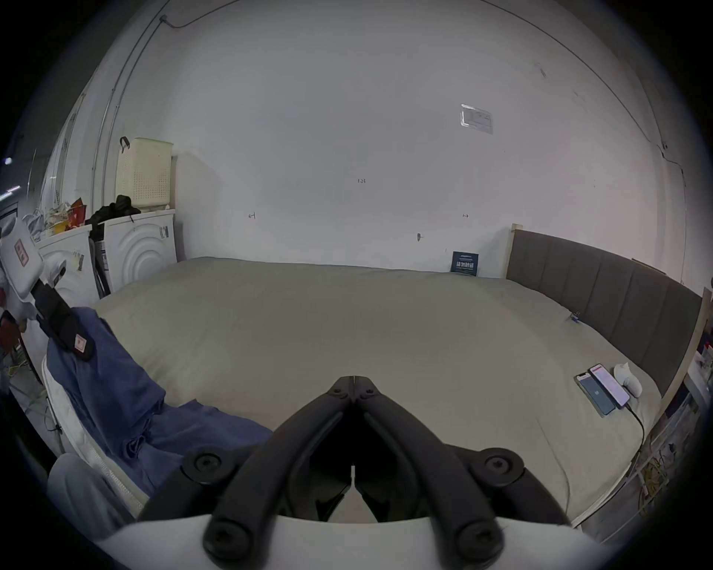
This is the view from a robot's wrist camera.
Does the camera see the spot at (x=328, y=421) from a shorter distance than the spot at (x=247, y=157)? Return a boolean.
True
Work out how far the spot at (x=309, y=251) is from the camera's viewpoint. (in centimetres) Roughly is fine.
Roughly 119cm.
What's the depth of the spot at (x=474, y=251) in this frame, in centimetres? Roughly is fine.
Roughly 115cm.
